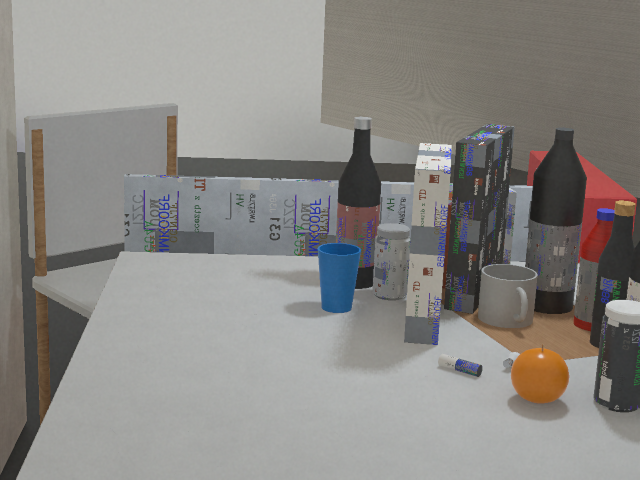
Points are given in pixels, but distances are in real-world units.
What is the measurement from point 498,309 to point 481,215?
0.516 ft

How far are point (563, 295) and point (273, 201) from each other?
66.8 centimetres

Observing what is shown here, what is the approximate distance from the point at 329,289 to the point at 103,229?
1.119 meters

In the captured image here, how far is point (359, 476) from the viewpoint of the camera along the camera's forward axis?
1323mm

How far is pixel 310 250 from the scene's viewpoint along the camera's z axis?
7.636 feet

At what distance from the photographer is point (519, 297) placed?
1818 millimetres

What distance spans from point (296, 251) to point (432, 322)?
642 millimetres

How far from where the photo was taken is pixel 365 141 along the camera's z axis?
1.946m

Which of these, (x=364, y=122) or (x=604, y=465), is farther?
(x=364, y=122)

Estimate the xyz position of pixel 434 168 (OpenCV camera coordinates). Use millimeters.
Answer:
(172, -108, 1681)

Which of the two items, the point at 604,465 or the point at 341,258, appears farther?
the point at 341,258

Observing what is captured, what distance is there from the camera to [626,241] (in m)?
1.715

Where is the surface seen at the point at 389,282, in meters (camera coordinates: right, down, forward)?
(0.120, 0.073, 1.927)

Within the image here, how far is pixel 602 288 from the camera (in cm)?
173.6

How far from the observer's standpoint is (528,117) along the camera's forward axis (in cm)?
623.0

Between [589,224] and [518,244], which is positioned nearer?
[518,244]

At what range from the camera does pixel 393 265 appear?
191.8 cm
